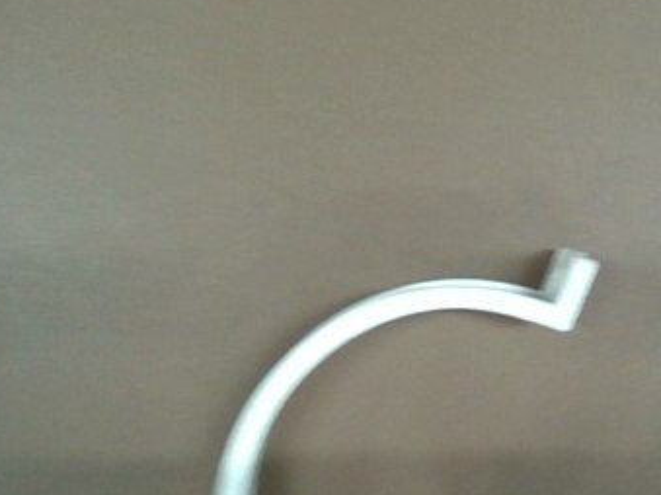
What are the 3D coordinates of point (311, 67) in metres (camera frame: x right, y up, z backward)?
(-0.005, 0.060, -0.266)

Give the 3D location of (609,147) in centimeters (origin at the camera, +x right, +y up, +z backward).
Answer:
(9.9, 3.6, -26.1)

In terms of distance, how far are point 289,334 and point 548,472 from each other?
10.6cm

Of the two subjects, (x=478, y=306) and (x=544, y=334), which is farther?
(x=544, y=334)

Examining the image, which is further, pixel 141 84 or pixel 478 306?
pixel 141 84

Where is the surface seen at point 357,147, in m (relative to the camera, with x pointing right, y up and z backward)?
(0.010, 0.034, -0.265)

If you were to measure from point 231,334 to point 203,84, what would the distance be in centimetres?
8.4

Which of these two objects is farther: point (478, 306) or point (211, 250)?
point (211, 250)

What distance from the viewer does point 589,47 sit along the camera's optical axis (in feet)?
0.860

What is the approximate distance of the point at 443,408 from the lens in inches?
10.31

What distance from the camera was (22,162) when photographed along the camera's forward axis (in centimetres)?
27.0

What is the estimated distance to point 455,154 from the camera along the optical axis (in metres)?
0.264

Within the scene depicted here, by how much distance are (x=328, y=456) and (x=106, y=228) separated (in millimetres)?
108

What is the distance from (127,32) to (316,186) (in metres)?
0.079

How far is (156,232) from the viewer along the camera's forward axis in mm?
268

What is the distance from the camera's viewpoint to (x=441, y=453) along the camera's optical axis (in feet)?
0.858

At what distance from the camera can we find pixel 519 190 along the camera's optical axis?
0.861 feet

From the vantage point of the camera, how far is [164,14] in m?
0.269

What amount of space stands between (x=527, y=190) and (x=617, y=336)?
0.062 m

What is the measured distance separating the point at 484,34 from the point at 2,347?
0.195 m

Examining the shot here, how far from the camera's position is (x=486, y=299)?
24.0 cm
